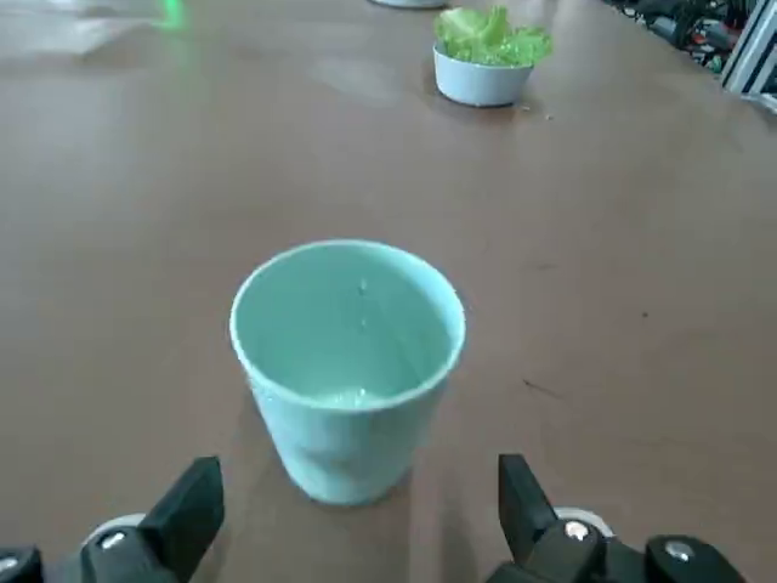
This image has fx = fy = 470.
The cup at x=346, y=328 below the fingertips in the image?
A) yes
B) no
B) no

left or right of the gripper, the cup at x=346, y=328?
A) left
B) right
A) left

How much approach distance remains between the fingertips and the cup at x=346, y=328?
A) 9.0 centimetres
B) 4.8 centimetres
B) 4.8 centimetres

